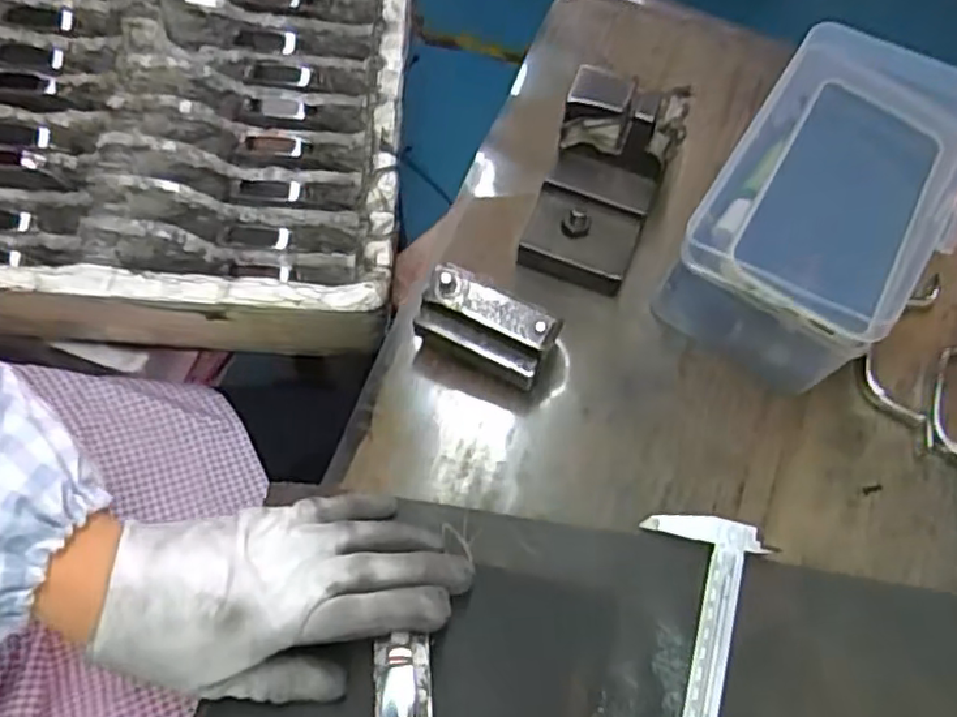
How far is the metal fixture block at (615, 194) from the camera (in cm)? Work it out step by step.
Edges: (634, 80), (569, 281)
True size ≈ 11.9 cm
Size in pixels = √((634 − 569)² + (281 − 80)²) = 211 px
Focal length ≈ 820 px
Depth = focal length × true size ÷ size in pixels = 820 × 11.9 ÷ 211 = 46.2 cm
